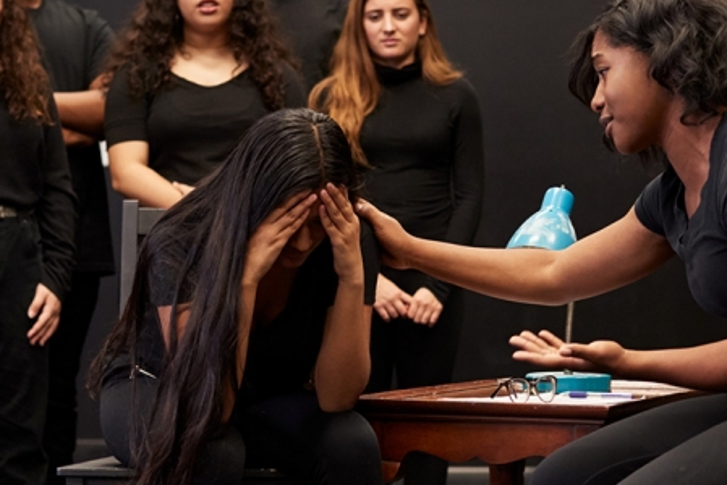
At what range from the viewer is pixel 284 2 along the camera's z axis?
427 cm

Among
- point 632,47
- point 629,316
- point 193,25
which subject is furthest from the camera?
point 629,316

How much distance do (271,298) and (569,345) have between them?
2.04ft

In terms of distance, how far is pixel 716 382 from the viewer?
89.6 inches

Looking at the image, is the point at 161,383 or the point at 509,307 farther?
the point at 509,307

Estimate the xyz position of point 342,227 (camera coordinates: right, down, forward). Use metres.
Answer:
(-0.03, -0.02, 2.53)

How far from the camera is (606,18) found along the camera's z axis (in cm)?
244

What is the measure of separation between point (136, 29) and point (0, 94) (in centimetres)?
35

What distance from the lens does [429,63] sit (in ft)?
13.5

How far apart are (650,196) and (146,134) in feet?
5.04

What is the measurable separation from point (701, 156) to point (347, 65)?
1.75 metres

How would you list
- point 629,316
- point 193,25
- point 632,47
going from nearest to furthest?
point 632,47, point 193,25, point 629,316

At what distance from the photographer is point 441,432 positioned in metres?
2.66

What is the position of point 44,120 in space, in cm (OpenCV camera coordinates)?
(-73, -28, 377)

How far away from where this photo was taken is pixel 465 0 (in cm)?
627

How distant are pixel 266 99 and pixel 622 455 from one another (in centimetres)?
162

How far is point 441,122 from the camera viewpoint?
4074mm

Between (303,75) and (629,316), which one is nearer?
(303,75)

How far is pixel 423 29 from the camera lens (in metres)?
4.10

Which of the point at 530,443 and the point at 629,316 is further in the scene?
the point at 629,316

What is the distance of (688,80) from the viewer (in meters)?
2.36

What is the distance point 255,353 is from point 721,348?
792 millimetres

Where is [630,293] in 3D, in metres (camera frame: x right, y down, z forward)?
(1.00, 0.19, 6.23)
